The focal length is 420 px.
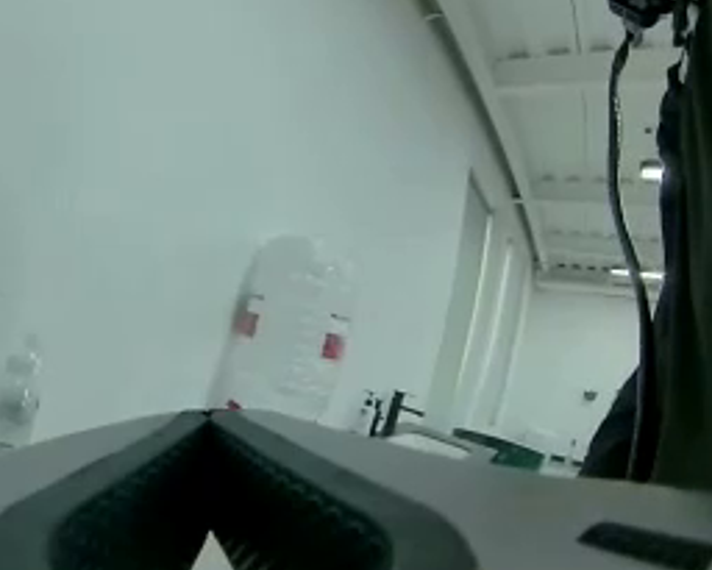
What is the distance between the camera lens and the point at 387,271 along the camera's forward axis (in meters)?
1.805

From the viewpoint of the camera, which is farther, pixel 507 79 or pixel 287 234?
pixel 507 79

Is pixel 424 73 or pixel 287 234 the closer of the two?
pixel 287 234

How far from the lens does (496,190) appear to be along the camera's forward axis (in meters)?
3.249

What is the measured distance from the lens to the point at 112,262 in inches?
29.02

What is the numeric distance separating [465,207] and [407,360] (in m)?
1.025

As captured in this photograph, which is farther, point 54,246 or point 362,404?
point 362,404

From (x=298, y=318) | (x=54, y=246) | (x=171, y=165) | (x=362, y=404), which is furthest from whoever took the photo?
(x=362, y=404)

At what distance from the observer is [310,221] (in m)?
1.304

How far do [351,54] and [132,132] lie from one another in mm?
962

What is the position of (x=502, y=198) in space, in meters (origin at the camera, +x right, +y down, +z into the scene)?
(1.170, -0.648, 3.411)

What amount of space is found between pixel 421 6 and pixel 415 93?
488 millimetres

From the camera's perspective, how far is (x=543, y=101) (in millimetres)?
2816

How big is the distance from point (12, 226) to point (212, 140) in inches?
20.39

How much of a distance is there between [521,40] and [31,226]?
2716 millimetres

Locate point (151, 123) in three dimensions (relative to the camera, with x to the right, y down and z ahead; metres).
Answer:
(-0.413, -0.338, 0.758)

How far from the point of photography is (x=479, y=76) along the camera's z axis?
8.048 feet

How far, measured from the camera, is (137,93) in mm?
713

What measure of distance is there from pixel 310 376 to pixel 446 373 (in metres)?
1.801

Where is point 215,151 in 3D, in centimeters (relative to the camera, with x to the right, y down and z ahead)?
(-32.5, -32.1, 93.3)

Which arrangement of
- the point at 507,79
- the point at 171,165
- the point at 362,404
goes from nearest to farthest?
the point at 171,165
the point at 362,404
the point at 507,79

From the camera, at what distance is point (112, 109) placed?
0.671 metres

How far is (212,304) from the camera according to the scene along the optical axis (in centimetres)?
100.6
